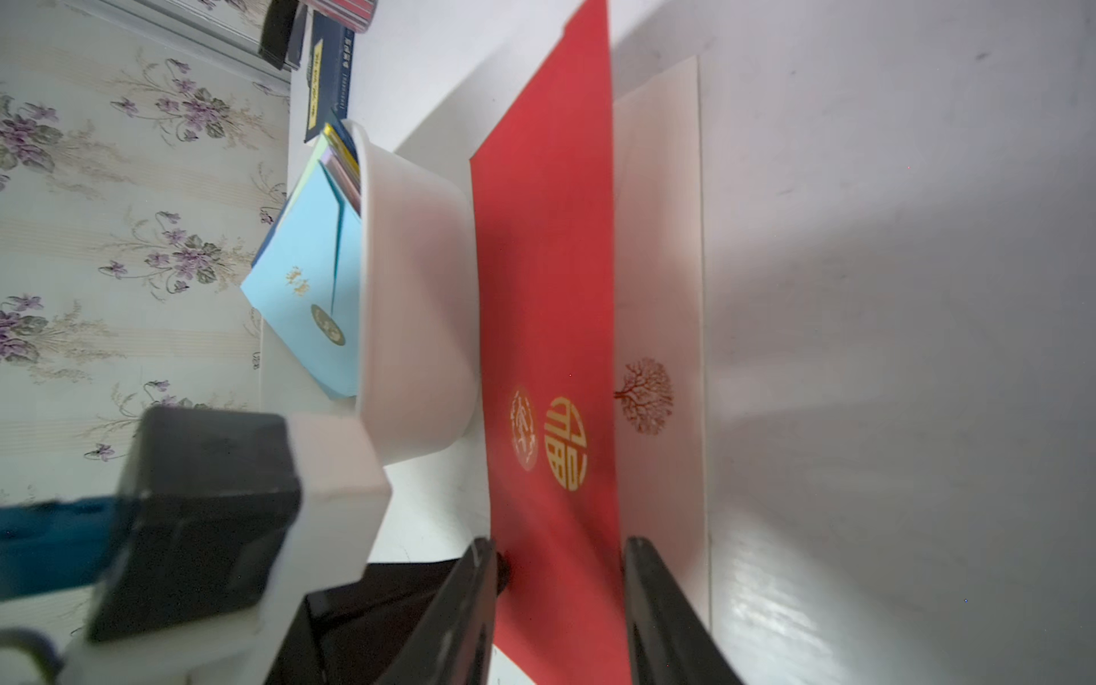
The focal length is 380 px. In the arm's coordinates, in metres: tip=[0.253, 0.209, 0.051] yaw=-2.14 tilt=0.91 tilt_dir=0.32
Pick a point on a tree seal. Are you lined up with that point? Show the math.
Tree seal: at (648, 397)
Going straight down, the gripper lands at: (655, 509)
Gap right in the picture ≈ -0.002 m
Gap up in the picture ≈ 0.035 m
Picture right, in the arm's axes = (cos(yaw), sin(yaw)) = (cos(-2.14), sin(-2.14)) = (-0.539, -0.842)
Picture up, in the arm's axes = (-sin(yaw), cos(yaw)) = (0.842, -0.539)
Move = gap right * picture right + gap up * picture up = -0.002 * (-0.539, -0.842) + 0.035 * (0.842, -0.539) = (0.031, -0.017) m
Target = tip + move = (0.253, 0.209) + (0.031, -0.017) = (0.284, 0.192) m
Length of the move = sqrt(0.031^2 + (-0.017)^2) = 0.035 m
Lined up (within 0.02 m)? 0.035 >= 0.02, so no
